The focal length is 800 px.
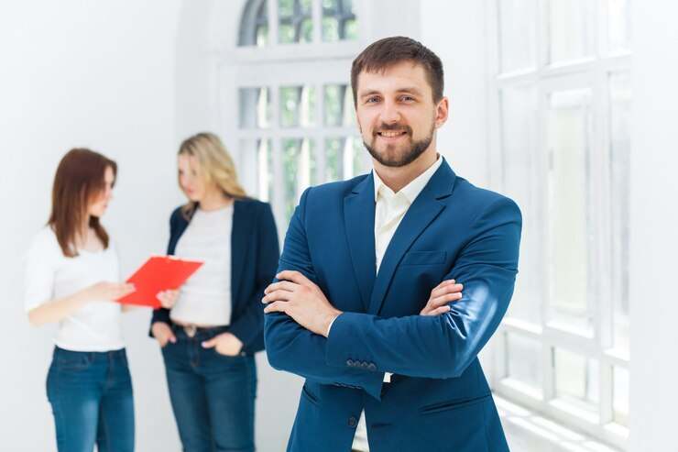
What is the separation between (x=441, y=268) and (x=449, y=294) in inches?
3.7

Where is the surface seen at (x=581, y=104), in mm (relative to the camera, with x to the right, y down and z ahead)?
(873, -436, 2863)

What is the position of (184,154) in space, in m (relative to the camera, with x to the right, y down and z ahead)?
(-0.65, -0.30, 3.35)

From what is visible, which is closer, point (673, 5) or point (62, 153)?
point (673, 5)

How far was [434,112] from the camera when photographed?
189cm

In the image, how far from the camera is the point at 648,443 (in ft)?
7.07

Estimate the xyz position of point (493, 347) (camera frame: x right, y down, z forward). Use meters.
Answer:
(0.67, 0.53, 3.46)

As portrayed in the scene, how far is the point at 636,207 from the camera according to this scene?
7.02 feet

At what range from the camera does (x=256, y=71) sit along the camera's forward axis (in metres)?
4.32

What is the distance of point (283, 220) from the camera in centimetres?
437

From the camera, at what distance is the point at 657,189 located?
2074 millimetres

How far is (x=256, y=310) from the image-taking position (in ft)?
10.6

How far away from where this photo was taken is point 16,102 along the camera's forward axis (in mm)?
3814

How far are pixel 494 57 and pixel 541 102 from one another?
41cm

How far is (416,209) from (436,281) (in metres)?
0.17

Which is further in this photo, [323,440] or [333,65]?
[333,65]

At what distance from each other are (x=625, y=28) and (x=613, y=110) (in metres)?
0.27

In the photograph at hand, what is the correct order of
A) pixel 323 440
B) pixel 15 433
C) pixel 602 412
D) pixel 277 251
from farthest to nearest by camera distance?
1. pixel 15 433
2. pixel 277 251
3. pixel 602 412
4. pixel 323 440

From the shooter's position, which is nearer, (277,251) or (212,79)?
(277,251)

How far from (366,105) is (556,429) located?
5.42ft

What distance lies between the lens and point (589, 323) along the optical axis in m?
2.89

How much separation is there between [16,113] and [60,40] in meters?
0.43

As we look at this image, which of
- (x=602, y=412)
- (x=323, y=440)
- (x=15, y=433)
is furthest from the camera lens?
(x=15, y=433)
